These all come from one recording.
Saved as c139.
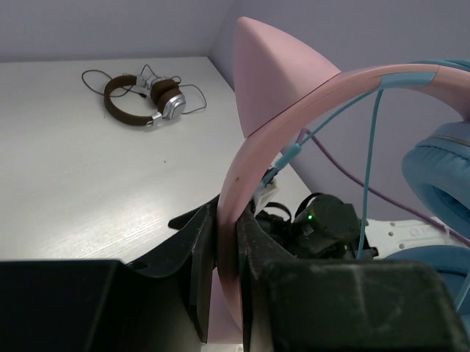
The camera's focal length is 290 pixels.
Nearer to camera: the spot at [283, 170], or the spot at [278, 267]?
The spot at [278, 267]

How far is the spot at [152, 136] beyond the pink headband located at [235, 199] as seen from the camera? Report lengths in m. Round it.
0.59 m

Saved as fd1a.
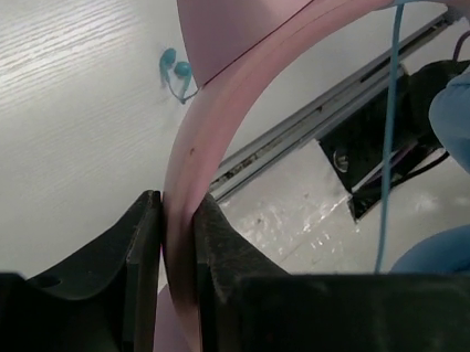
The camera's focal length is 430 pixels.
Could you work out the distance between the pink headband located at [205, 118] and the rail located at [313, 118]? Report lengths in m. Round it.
0.43 m

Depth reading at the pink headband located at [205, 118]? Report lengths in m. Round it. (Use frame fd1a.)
0.12 m

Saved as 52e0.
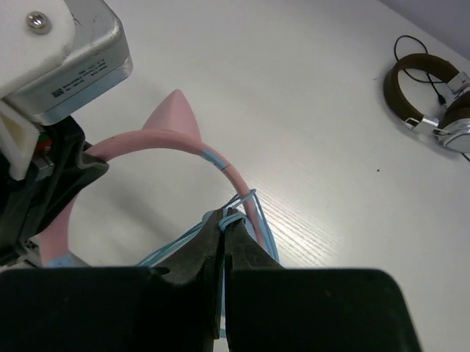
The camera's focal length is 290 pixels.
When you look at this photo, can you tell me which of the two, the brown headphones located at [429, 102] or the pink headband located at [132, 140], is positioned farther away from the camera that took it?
The brown headphones

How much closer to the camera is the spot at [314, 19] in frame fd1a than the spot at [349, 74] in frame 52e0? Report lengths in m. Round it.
0.39 m

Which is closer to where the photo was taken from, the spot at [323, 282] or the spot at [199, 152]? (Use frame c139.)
The spot at [323, 282]

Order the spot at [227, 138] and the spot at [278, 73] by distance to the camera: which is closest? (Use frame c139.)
The spot at [278, 73]

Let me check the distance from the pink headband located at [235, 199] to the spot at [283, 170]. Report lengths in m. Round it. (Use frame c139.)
0.76 m

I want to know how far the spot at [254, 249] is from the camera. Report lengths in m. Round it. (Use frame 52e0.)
0.09 m

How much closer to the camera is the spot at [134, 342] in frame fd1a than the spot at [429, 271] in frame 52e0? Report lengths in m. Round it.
0.33 m

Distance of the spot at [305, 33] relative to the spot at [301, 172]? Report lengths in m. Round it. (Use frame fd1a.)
0.40 m

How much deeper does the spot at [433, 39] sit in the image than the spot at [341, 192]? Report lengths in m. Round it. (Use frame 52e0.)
0.15 m

